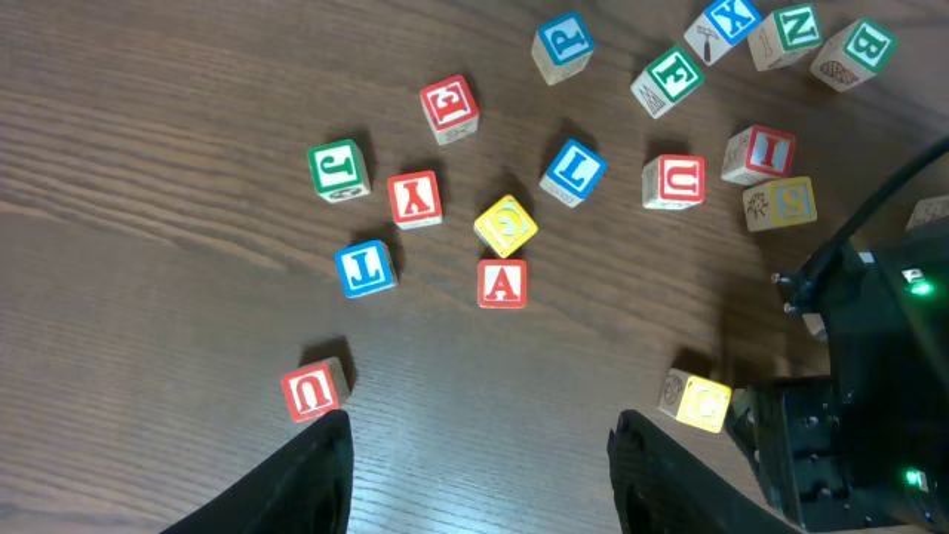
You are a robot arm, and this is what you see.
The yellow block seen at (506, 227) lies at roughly 12 inches from the camera.
